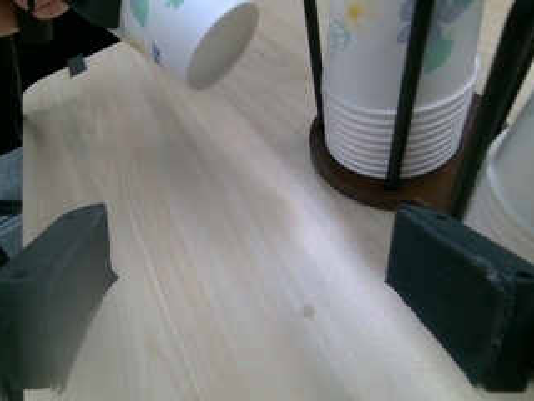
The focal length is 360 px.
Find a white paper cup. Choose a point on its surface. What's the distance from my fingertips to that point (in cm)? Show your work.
Where the fingertips would meet: pixel (244, 221), depth ≈ 11.2 cm
White paper cup: pixel (191, 34), depth ≈ 16.6 cm
Forward = object depth − fingertip depth = 16.6 − 11.2 = 5.4 cm
Right of the fingertips ≈ -2.0 cm
Down from the fingertips ≈ -8.2 cm
Straight-line distance = √(forward² + right² + down²) = √(5.4² + (-2.0)² + (-8.2)²) = 10.0 cm
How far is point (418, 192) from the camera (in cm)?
18.7
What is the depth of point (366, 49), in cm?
15.3
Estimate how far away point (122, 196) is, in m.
0.267
